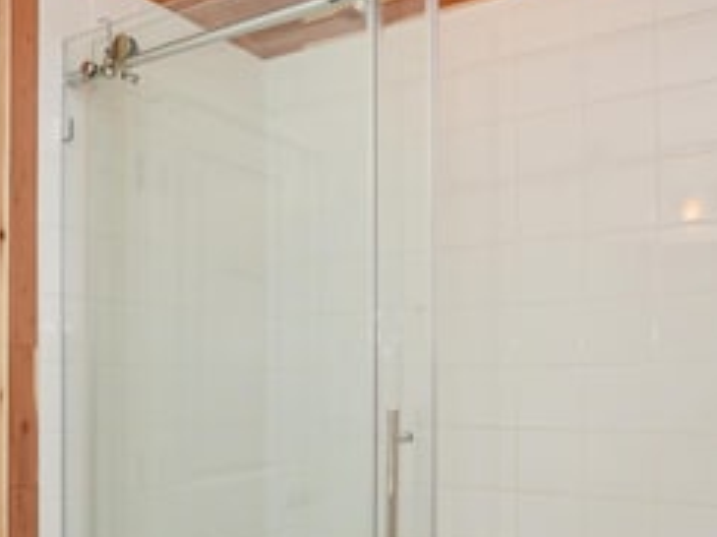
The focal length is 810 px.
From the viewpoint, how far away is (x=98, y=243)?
1.84 metres

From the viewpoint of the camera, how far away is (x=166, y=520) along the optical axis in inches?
68.9

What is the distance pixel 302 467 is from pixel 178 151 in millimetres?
753

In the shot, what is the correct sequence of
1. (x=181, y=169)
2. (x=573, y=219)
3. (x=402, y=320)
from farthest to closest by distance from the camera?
1. (x=573, y=219)
2. (x=181, y=169)
3. (x=402, y=320)

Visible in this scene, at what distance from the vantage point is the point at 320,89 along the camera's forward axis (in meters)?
1.64

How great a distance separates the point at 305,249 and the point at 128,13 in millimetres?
911

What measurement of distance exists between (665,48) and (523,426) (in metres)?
0.94

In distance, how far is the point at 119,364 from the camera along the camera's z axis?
1.81 metres

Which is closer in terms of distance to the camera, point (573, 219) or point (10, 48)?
point (10, 48)

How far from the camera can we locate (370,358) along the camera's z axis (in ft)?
4.92

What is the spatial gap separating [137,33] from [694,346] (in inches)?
56.8

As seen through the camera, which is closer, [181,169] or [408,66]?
[408,66]

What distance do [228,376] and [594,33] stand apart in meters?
1.24

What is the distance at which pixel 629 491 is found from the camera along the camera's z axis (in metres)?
2.03

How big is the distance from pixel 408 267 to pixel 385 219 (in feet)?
0.31

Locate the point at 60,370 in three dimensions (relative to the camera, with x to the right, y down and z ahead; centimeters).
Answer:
(-68, 23, 175)

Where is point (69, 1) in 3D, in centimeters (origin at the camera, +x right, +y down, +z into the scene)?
(-69, -63, 188)

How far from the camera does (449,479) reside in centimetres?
222

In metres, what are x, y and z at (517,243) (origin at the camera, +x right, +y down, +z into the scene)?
(0.38, -0.05, 2.23)

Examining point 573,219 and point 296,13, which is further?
point 573,219

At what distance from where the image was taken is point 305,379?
1.61 meters

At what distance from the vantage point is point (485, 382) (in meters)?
2.22

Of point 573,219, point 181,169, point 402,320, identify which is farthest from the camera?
point 573,219
